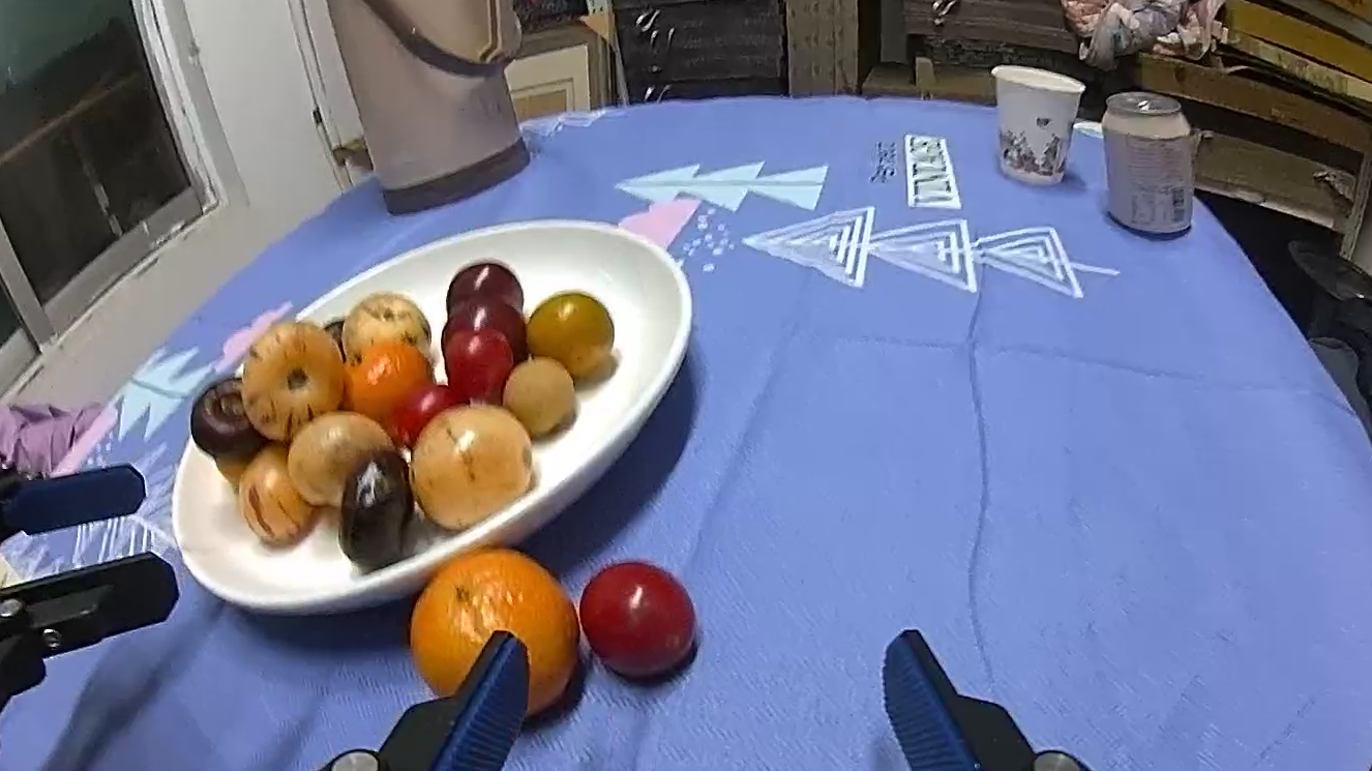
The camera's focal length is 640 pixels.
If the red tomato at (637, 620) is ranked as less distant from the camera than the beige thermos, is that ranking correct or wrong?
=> Correct.
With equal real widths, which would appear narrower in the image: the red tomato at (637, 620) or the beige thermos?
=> The beige thermos.
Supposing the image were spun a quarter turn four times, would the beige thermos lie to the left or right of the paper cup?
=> Left.
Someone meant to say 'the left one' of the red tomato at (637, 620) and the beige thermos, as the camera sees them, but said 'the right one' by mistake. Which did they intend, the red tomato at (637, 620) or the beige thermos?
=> The beige thermos.
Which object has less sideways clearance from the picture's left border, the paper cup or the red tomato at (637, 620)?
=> The red tomato.
